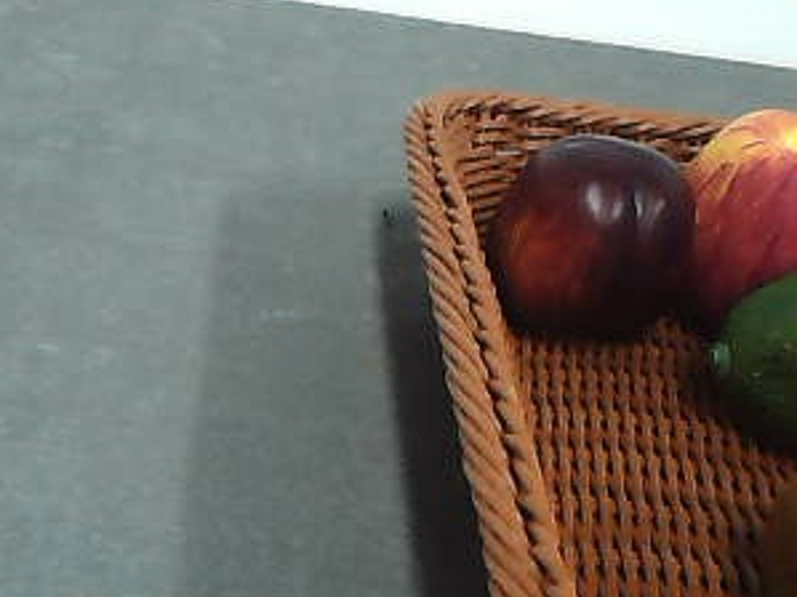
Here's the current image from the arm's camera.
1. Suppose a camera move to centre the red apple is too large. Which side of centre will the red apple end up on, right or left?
Left.
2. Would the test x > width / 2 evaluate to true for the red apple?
Yes.
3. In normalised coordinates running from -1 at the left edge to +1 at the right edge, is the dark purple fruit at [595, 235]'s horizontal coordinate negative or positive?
Positive.
